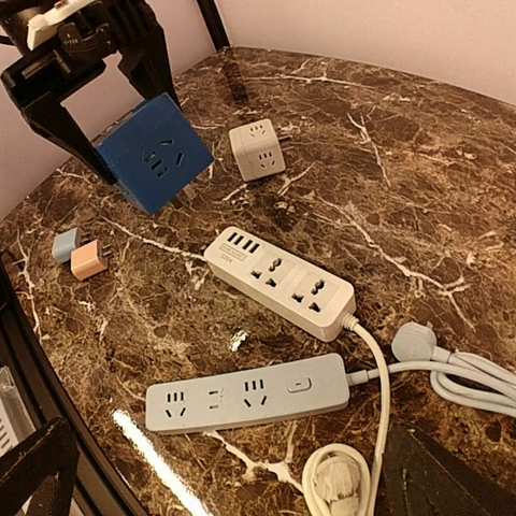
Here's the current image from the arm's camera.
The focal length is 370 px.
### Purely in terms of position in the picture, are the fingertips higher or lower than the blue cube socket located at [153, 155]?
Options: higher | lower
lower

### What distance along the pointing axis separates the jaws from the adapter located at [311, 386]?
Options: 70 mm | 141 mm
141 mm

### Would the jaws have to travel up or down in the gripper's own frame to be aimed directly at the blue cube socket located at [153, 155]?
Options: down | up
up

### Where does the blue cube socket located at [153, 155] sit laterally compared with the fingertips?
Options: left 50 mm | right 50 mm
left 50 mm

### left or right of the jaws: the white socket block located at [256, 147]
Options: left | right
right

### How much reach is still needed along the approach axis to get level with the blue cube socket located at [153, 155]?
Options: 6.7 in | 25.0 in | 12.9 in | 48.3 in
6.7 in

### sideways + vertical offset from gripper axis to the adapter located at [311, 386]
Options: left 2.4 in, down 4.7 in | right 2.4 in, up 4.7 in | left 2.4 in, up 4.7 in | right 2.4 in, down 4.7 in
right 2.4 in, down 4.7 in

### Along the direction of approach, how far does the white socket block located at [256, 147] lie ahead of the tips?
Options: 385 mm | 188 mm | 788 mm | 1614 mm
385 mm

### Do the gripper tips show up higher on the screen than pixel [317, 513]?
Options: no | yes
yes

